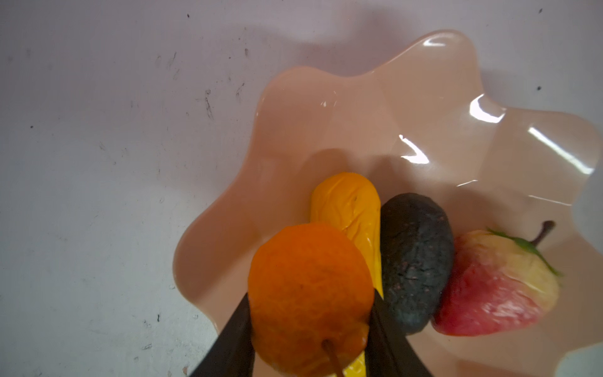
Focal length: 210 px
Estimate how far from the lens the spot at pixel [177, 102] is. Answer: 0.172 m.
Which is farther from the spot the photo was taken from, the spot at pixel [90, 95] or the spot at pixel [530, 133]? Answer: The spot at pixel [90, 95].
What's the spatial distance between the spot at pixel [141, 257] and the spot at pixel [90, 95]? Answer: 0.127 m.
